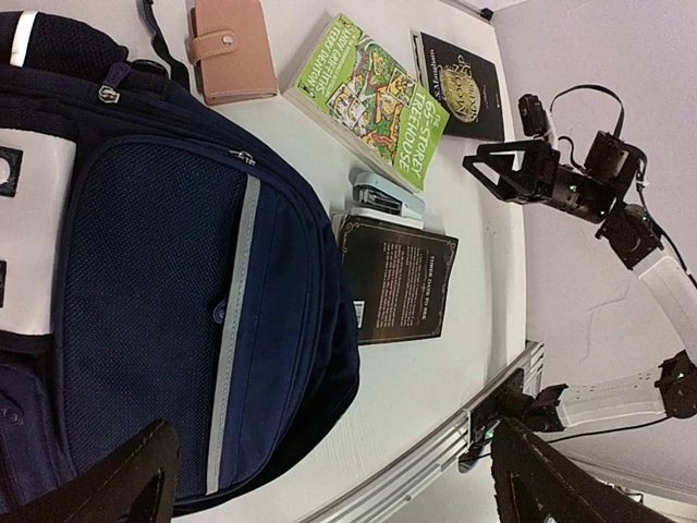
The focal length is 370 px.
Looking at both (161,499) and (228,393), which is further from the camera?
(228,393)

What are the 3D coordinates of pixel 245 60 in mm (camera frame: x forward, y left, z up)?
(307, 88, 181)

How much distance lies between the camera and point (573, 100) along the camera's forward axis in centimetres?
57.8

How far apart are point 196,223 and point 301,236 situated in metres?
0.07

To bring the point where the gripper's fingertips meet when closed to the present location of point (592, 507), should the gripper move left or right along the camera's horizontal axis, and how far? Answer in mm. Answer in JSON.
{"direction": "right", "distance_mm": 47}

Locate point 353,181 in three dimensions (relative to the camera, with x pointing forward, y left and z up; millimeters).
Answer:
(415, -16, 83)

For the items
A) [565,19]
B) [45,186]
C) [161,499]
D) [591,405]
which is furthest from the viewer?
[565,19]

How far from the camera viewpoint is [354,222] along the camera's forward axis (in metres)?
0.40

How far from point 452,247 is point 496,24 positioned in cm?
54.5

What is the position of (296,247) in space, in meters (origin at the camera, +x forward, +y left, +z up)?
(0.243, 0.028, 0.004)

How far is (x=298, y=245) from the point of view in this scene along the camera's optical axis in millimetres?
244

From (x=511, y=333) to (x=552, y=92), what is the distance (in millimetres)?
498

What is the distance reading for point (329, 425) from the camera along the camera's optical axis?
0.28m

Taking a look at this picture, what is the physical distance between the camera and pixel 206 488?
22.2 cm

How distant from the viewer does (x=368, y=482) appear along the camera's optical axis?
1.500ft

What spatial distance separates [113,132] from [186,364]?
14.7 centimetres

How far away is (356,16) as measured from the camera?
16.13 inches

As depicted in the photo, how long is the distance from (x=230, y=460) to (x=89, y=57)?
0.964 ft

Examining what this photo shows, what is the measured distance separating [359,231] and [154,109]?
9.97 inches

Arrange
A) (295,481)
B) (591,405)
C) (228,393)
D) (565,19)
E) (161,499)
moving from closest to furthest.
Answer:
(161,499) → (228,393) → (295,481) → (591,405) → (565,19)

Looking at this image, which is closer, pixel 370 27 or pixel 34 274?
pixel 34 274

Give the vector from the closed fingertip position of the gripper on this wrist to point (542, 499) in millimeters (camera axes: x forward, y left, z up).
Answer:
(-31, -46, -4)

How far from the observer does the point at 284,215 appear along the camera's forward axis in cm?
23.7

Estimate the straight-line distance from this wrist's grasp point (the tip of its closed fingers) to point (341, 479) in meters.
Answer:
0.42

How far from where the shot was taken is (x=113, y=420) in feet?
0.59

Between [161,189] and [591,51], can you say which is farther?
[591,51]

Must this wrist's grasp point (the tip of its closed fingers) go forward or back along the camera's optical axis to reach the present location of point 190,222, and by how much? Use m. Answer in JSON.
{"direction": "forward", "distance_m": 0.106}
